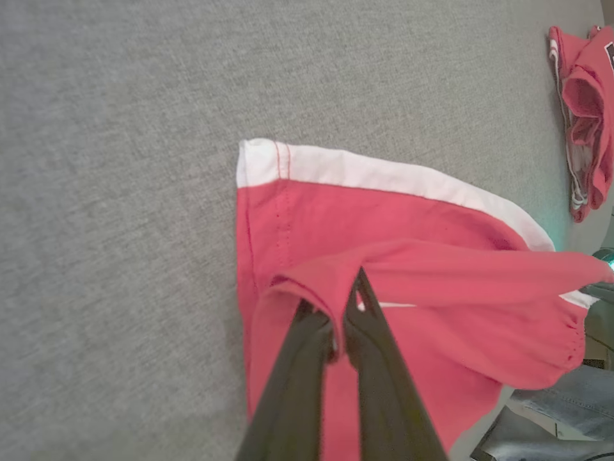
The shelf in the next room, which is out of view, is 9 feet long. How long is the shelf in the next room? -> The shelf in the next room is 9 feet long.
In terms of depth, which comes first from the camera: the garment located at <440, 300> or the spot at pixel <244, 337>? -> spot at pixel <244, 337>
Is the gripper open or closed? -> Closed on the fabric
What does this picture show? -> A dark gripper is holding a piece of red fabric with white trim over a grey surface, with more red fabric bunched up at the upper right.
